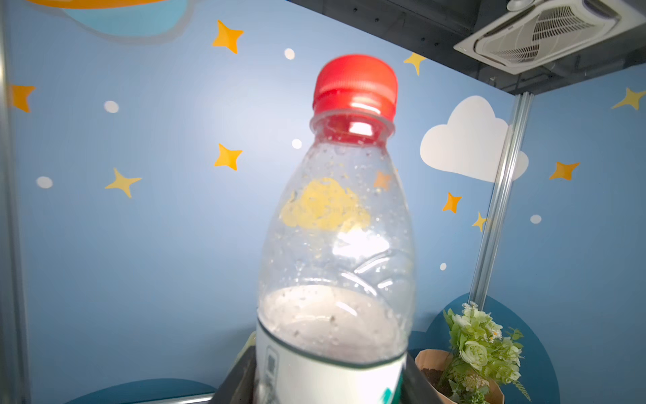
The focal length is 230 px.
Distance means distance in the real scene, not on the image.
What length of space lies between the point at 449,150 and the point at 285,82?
0.48 metres

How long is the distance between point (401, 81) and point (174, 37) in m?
0.48

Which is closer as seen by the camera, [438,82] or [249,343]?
[249,343]

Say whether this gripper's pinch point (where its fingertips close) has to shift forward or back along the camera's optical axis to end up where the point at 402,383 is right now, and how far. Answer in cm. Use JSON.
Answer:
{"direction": "back", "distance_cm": 2.2}

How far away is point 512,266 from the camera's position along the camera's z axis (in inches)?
27.24

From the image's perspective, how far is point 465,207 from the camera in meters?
0.70

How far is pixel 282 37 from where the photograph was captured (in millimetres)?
455

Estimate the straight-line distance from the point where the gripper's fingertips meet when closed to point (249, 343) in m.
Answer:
0.51

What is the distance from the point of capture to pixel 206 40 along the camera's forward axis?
416mm

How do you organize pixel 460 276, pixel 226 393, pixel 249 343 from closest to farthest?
pixel 226 393 < pixel 249 343 < pixel 460 276

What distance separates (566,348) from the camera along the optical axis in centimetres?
55.8

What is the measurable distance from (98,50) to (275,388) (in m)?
0.56

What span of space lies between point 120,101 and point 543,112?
1.03 metres

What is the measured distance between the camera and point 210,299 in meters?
0.52

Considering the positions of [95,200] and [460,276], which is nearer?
[95,200]

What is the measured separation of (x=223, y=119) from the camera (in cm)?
44.9

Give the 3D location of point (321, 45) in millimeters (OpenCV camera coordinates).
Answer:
(7, -349, 482)

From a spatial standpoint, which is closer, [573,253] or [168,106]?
[168,106]

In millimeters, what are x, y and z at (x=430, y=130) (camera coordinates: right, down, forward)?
(301, -228, 608)

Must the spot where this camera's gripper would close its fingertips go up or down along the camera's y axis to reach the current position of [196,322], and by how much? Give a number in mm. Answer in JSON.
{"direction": "down", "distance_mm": 160}

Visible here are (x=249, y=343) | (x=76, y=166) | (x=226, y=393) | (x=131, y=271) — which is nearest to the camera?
(x=226, y=393)

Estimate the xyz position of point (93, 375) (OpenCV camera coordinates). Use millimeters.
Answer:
(-472, 299, 473)

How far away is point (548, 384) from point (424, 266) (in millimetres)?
396

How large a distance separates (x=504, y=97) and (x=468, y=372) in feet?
2.34

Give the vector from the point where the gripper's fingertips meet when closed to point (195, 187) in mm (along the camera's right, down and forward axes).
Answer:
(-247, -116, 363)

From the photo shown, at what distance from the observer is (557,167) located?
61.0 cm

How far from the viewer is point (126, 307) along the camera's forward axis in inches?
18.23
